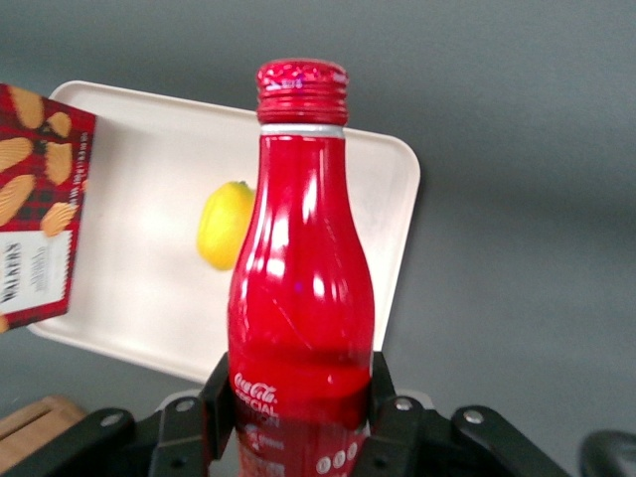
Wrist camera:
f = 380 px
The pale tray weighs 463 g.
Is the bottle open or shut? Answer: Shut, with its cap on.
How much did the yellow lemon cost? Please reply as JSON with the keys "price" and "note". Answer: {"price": null, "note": "The photo doesn't show what the lemon cost, so I can't tell."}
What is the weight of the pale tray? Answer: 463 g
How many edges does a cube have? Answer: Twelve edges
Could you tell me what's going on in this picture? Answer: A red Coca-Cola bottle stands up close, between the black jaws of a gripper. Behind it, a yellow lemon rests on a pale tray on a grey surface, and a red box with pictures of biscuits on it is at the left.
The tray at (148, 180) further away than the spot at (212, 390)? Return a boolean. Answer: true
I'm wondering how far the tray at (148, 180) is from the coke bottle at (301, 278). Answer: 330 millimeters
How far is the coke bottle at (301, 278) from where the picture was taken? Answer: 105 millimeters
Give the depth of the spot at (587, 130) relative to the camera. Answer: 328 millimeters
